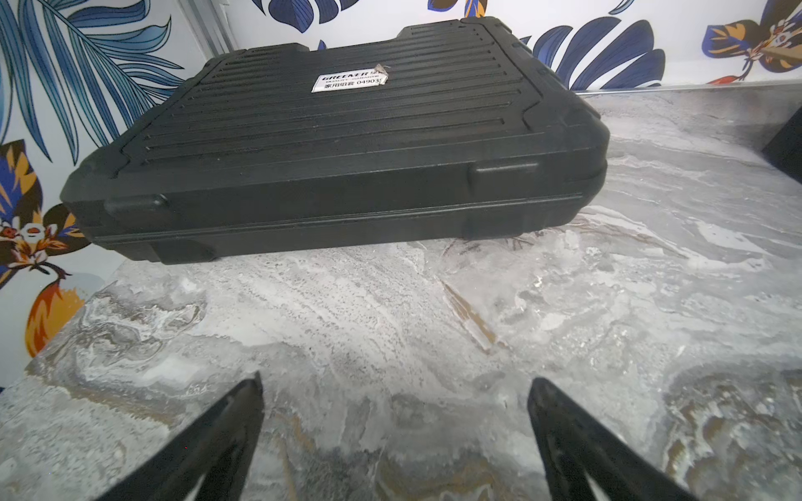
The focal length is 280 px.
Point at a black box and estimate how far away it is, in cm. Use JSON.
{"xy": [466, 150], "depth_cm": 15.5}
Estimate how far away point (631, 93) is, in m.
0.331
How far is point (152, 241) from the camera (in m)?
0.195
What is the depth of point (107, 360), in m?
0.180
